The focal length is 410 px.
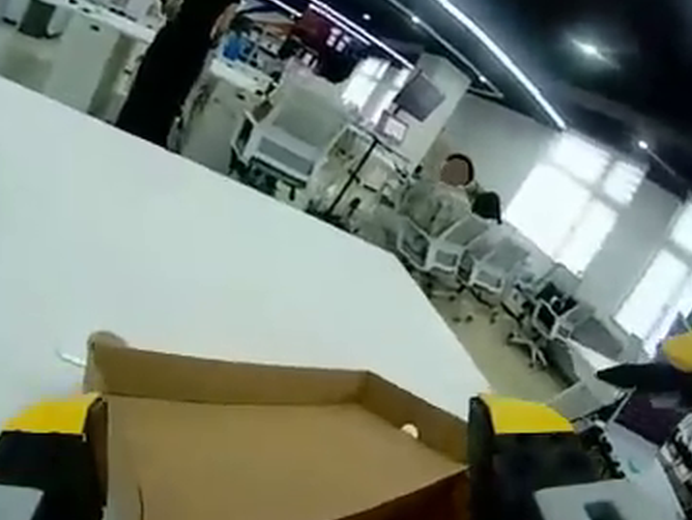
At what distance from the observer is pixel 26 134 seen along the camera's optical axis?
0.472m

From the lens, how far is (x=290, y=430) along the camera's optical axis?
317 mm

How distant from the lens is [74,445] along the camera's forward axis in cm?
7.0

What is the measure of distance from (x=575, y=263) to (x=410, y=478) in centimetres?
499.1

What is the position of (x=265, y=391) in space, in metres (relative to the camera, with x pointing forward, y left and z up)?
(0.343, 0.068, -0.117)

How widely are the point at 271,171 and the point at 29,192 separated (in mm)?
2010

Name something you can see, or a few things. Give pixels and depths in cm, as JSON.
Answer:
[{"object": "cardboard box", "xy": [277, 507], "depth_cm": 21.0}]

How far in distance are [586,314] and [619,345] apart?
0.553 meters

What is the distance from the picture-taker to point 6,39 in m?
2.597

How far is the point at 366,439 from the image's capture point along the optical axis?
345 mm

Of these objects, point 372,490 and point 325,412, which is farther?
point 325,412

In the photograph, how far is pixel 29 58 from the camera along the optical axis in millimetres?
2608

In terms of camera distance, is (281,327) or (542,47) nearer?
(281,327)

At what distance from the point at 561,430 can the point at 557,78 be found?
5.073m

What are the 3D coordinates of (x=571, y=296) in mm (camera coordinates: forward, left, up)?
(3955, -2470, -441)

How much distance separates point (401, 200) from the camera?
352.7cm

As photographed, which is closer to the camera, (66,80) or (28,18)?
(66,80)

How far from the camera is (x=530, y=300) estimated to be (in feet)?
13.778
